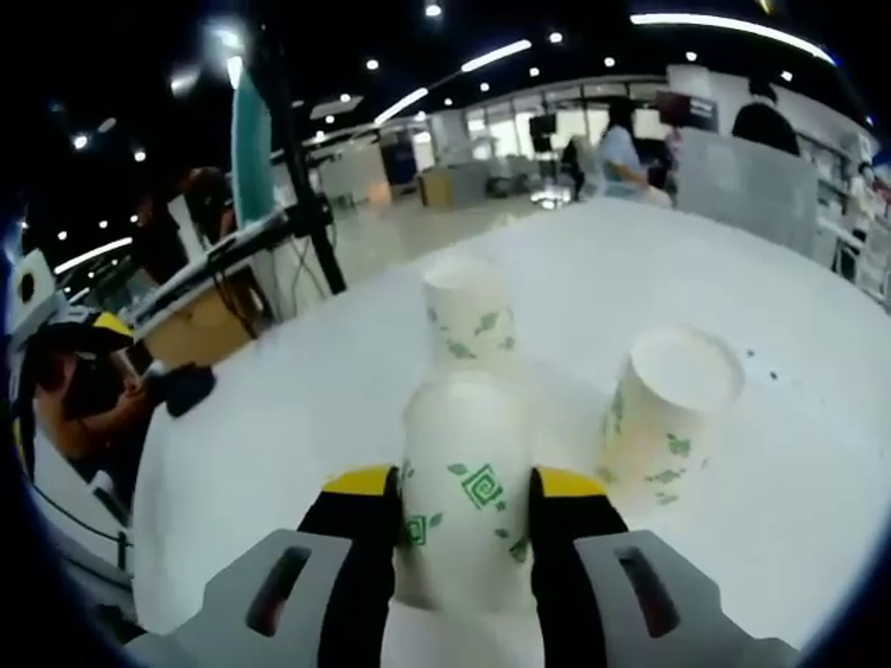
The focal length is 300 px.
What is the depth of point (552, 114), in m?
3.139
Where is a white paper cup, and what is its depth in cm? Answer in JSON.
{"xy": [468, 305], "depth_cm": 17.8}
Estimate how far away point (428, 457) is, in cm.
10.0
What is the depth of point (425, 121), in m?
4.206
